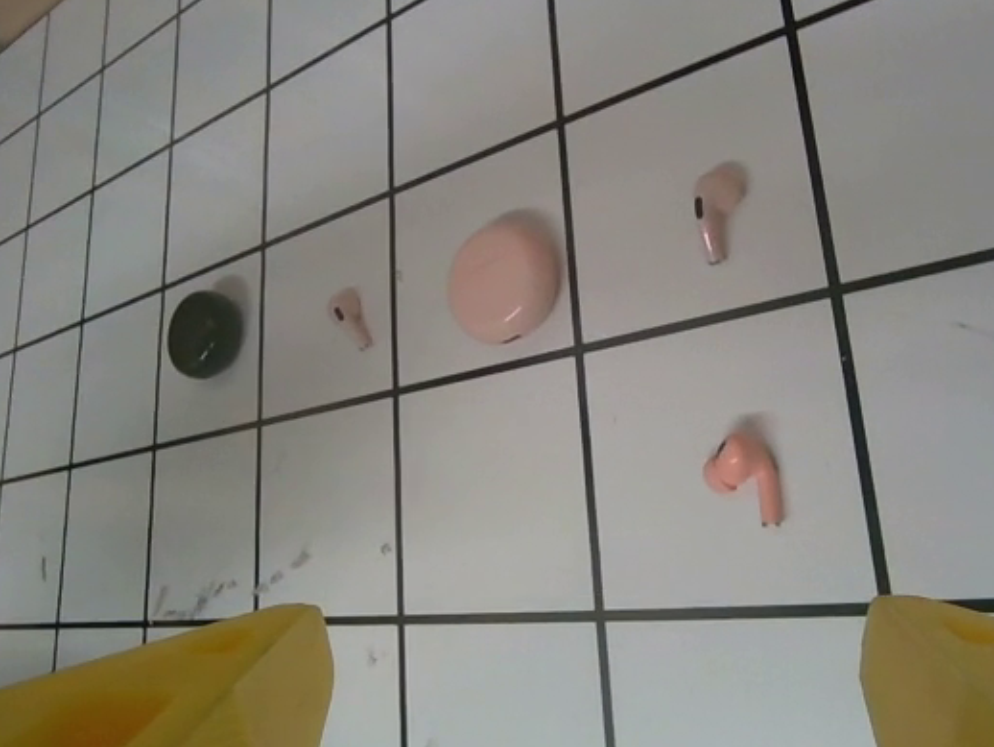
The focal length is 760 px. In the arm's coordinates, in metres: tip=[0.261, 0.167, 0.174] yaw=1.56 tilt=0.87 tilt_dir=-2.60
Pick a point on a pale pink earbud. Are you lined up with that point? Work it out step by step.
Pale pink earbud: pixel (741, 457)
Spot straight below the gripper: (885, 580)
Error right in the picture ~ -0.036 m
Error up in the picture ~ 0.039 m
Picture right, in the arm's axes = (cos(yaw), sin(yaw)) = (cos(1.56), sin(1.56)) = (0.011, 1.000)
Picture up, in the arm's axes = (-sin(yaw), cos(yaw)) = (-1.000, 0.011)
Move = error right * picture right + error up * picture up = -0.036 * (0.011, 1.000) + 0.039 * (-1.000, 0.011) = (-0.039, -0.036) m
Target = tip + move = (0.261, 0.167) + (-0.039, -0.036) = (0.222, 0.131) m
Length of the move = sqrt((-0.039)**2 + (-0.036)**2) = 0.053 m
Lined up (within 0.02 m)? 0.053 >= 0.02, so no
